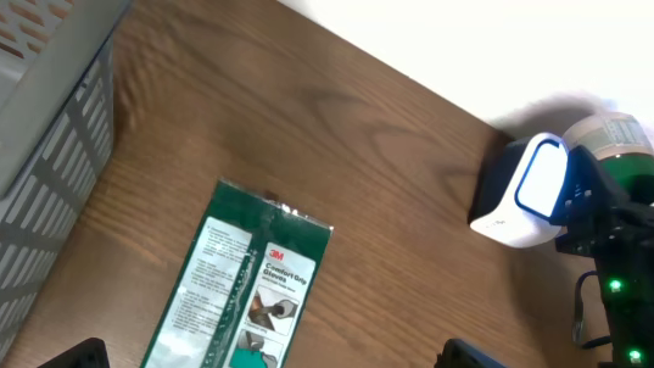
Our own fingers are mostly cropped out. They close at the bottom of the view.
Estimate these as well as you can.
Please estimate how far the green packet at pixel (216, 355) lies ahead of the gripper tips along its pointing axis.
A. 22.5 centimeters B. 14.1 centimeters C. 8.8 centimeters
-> A
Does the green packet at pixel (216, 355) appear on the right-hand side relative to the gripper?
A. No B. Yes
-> A
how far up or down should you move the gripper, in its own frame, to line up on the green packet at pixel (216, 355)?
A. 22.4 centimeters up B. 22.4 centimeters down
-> B
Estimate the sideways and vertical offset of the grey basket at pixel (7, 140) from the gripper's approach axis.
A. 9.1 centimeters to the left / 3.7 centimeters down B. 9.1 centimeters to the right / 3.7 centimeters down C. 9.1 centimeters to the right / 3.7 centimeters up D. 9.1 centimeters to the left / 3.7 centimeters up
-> D
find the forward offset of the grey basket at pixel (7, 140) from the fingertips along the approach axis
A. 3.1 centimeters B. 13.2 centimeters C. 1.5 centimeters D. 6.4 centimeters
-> D
